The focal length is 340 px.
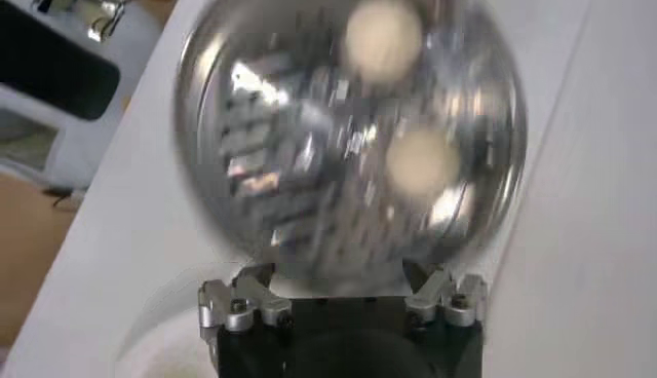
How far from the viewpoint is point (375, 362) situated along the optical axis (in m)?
0.122

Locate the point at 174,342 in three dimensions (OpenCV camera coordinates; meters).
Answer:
(-0.203, 0.190, 0.434)

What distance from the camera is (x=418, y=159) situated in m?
0.313

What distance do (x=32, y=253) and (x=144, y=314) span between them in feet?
3.131

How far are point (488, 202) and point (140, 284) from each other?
1.413 feet

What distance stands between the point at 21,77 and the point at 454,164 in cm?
92.4

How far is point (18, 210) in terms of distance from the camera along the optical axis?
3.529 feet

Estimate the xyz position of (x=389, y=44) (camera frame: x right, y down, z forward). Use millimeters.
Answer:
(54, -139, 311)

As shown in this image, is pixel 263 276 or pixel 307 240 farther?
pixel 307 240

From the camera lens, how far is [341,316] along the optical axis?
0.152 meters

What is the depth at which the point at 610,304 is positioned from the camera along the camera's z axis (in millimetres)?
562

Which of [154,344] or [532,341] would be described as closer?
[154,344]

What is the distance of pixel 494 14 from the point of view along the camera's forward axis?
0.544 metres

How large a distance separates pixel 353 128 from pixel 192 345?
351 mm

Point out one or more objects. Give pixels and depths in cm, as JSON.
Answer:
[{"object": "steamer", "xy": [349, 134], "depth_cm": 33.3}]

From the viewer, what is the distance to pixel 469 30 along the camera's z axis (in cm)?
30.3

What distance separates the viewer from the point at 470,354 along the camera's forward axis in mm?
134

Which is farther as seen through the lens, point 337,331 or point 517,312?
point 517,312
